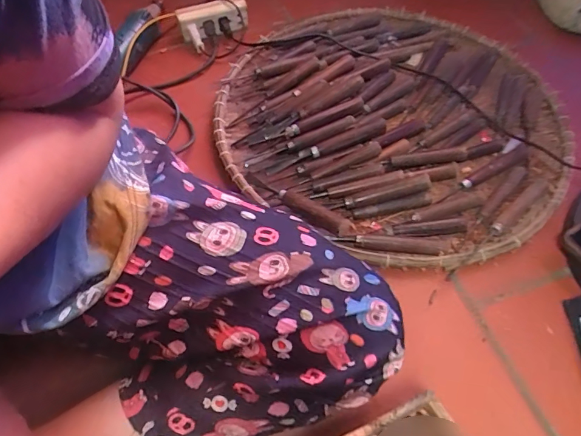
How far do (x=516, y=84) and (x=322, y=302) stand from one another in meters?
0.518

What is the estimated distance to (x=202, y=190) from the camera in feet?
1.239

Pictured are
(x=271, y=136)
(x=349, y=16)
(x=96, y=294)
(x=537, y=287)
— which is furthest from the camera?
(x=349, y=16)

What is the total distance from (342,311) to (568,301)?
30.4 centimetres

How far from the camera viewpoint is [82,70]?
8.73 inches

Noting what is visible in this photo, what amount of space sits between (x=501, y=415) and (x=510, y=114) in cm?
42.1

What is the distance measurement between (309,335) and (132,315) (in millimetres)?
146

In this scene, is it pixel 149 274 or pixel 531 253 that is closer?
pixel 149 274

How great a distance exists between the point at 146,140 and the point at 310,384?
276 millimetres

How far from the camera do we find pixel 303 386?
33.0cm

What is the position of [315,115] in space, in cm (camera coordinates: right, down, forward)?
(3.7, -14.8, 59.9)

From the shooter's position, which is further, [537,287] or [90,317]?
[537,287]

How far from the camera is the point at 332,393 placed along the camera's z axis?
34.1 centimetres

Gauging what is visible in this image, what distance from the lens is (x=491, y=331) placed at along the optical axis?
1.502 feet

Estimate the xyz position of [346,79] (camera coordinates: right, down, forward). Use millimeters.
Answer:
(87, -213, 636)

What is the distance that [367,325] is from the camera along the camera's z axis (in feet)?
1.132

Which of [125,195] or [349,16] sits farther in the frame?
[349,16]

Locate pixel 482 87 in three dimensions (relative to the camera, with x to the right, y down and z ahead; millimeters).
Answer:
(301, -204, 639)

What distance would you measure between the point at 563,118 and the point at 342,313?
1.634ft

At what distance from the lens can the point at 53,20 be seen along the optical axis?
19.3 cm

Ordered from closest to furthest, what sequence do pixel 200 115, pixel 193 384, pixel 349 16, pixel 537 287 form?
1. pixel 193 384
2. pixel 537 287
3. pixel 200 115
4. pixel 349 16

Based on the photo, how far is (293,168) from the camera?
0.586 m

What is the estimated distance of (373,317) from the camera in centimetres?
34.7
